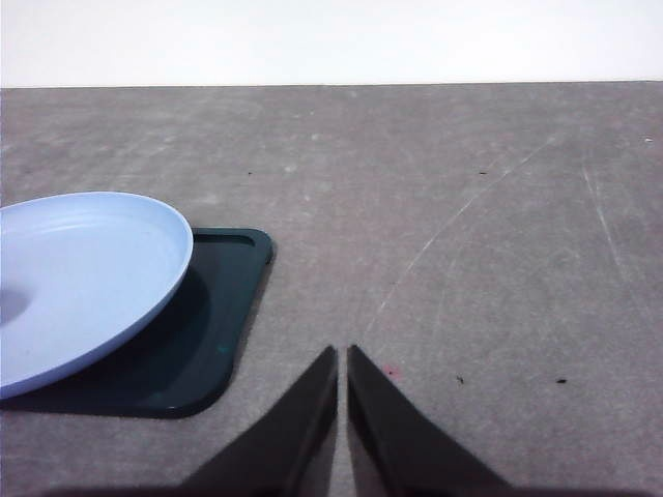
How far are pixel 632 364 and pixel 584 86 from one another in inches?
20.54

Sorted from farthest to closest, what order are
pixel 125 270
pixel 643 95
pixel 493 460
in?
pixel 643 95
pixel 125 270
pixel 493 460

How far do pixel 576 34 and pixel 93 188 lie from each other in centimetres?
62.8

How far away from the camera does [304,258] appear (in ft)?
1.128

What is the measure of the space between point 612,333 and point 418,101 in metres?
0.426

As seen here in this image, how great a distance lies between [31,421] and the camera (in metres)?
0.236

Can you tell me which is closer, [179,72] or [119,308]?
[119,308]

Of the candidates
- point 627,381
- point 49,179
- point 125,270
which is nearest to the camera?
point 627,381

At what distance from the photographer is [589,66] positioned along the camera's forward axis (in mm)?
658

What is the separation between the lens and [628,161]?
0.462 m

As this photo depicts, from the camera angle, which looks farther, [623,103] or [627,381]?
[623,103]

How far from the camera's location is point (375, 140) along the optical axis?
0.519 m

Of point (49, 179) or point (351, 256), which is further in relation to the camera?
point (49, 179)

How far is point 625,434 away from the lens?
223 mm

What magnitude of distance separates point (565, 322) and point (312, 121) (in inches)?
15.30

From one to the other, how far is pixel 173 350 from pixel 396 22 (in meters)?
0.547

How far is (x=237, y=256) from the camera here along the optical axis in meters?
0.341

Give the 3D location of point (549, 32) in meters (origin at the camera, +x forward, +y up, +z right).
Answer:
(0.637, 0.291, 0.282)

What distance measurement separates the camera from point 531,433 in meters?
0.225

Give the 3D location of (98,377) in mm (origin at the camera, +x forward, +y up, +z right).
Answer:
(253, -70, -130)

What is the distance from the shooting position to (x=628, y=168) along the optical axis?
1.474 ft

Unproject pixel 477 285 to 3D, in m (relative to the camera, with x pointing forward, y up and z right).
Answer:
(0.314, -0.025, 0.091)

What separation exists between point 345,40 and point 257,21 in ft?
0.404
